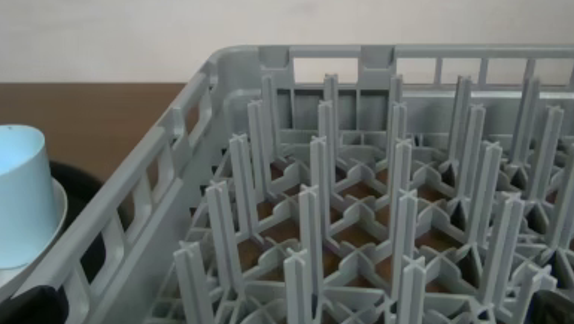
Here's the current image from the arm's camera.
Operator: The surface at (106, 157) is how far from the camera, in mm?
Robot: About 495 millimetres.
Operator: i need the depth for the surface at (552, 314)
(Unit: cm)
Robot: About 9 centimetres.
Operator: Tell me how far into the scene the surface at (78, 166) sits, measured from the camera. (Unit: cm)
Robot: About 48 centimetres.
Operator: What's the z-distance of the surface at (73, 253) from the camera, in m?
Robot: About 0.23 metres.
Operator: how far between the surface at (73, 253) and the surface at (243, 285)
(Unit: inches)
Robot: About 4 inches.
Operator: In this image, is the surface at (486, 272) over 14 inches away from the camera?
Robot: No.
